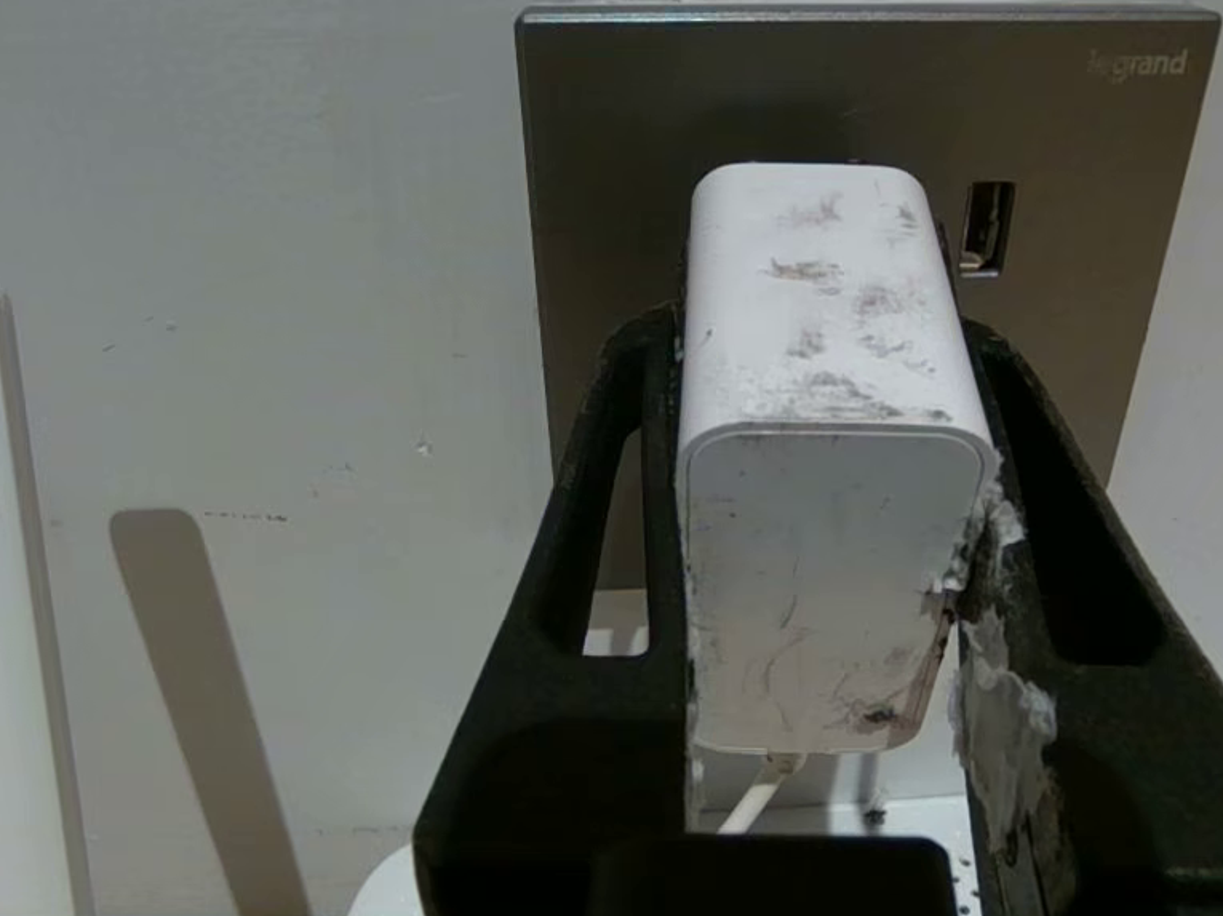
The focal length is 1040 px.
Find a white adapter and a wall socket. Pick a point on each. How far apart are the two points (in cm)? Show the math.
White adapter: pixel (840, 462), depth ≈ 8.5 cm
Wall socket: pixel (1025, 103), depth ≈ 12.1 cm
Gap across the image ≈ 4.7 cm
Depth gap = 12.1 − 8.5 = 3.6 cm
Straight-line distance = √(gap across the image² + depth gap²) = √(4.7² + 3.6²) = 5.9 cm
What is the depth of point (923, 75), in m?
0.12
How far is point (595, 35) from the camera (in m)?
0.12
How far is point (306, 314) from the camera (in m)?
0.14
